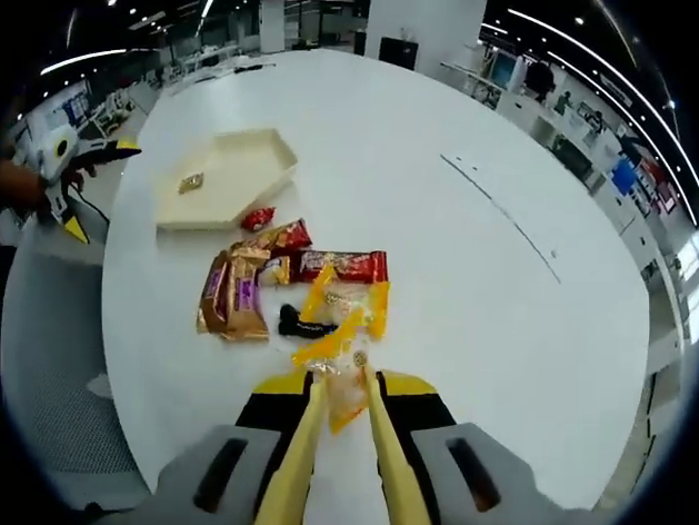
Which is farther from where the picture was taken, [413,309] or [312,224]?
[312,224]

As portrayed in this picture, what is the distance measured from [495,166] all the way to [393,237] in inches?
12.69

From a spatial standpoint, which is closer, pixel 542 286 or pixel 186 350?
pixel 186 350

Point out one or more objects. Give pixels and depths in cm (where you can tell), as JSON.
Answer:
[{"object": "orange snack packet", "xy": [336, 368]}, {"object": "white worktop", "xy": [439, 253], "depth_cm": 24.9}, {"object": "cream hexagonal tray", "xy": [223, 178], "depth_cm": 28.5}]

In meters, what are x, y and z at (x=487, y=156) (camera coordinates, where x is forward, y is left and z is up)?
(0.399, -0.292, 0.226)

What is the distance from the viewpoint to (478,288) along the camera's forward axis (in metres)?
0.229

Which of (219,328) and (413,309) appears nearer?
(219,328)

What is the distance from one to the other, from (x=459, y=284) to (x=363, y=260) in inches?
4.19

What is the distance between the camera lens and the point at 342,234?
251 millimetres

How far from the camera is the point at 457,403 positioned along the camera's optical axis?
16.5cm

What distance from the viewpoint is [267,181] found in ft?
0.920

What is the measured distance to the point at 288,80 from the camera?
59.1 cm

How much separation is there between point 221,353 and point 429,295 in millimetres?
202

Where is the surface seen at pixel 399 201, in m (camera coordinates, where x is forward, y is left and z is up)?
(0.286, -0.063, 0.077)

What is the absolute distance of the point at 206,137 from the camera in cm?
36.6

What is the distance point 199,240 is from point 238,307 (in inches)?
4.71

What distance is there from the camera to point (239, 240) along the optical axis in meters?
0.236

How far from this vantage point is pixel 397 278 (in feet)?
0.746
